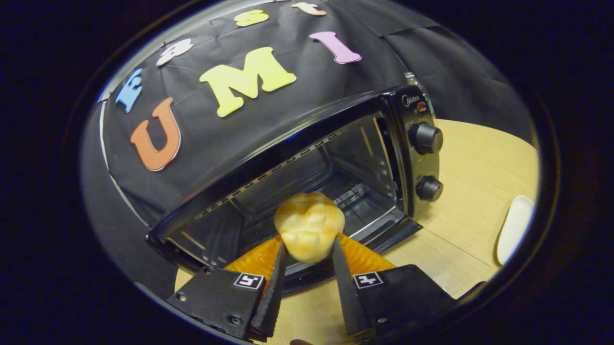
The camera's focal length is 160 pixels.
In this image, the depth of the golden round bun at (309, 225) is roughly 13.3 cm.
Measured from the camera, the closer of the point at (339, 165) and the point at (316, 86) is the point at (339, 165).
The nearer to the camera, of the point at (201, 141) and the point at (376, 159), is the point at (376, 159).
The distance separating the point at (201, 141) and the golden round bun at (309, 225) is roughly 60.2 cm.
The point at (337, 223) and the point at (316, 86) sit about 63.9 cm from each other.
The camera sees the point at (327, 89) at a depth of 56.3 cm.
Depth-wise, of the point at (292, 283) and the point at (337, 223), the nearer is the point at (337, 223).
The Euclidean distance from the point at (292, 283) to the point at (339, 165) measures 28.2 cm.
